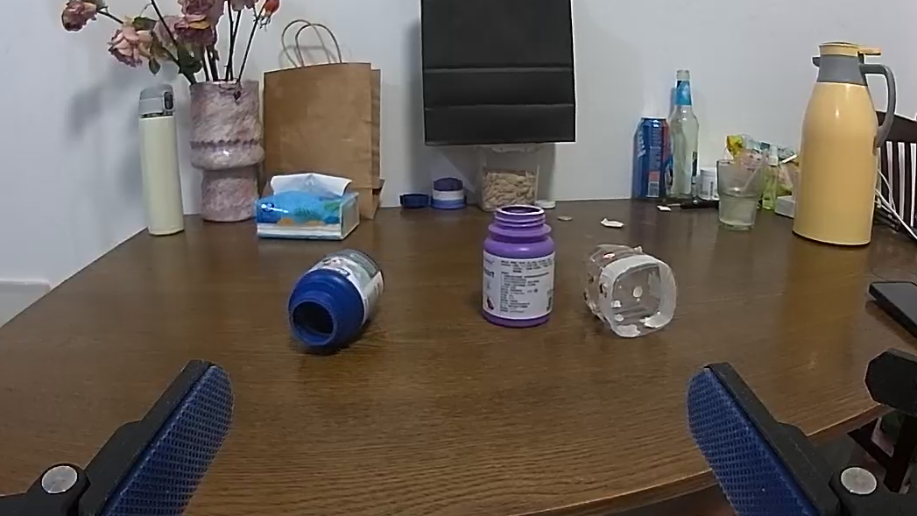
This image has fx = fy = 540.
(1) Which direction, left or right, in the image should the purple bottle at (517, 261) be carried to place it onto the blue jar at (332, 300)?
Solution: left
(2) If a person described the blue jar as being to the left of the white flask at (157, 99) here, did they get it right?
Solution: no
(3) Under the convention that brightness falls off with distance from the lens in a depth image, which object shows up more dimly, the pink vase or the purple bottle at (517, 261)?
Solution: the pink vase
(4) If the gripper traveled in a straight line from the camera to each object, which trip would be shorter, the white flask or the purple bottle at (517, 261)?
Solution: the purple bottle
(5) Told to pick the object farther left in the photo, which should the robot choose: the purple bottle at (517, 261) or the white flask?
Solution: the white flask
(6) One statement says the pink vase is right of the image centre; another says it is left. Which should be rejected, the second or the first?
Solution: the first
